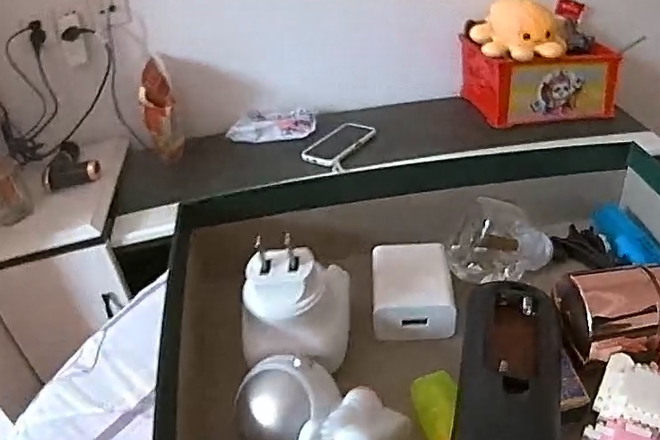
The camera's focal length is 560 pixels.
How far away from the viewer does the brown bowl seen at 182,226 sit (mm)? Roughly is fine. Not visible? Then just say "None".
None
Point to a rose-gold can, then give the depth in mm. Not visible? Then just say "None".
622,308, 225 mm
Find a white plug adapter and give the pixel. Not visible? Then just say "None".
292,303
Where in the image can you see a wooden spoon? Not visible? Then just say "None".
None
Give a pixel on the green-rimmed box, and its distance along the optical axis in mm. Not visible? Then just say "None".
166,420, 188 mm
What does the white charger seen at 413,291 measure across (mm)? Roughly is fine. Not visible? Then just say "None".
38
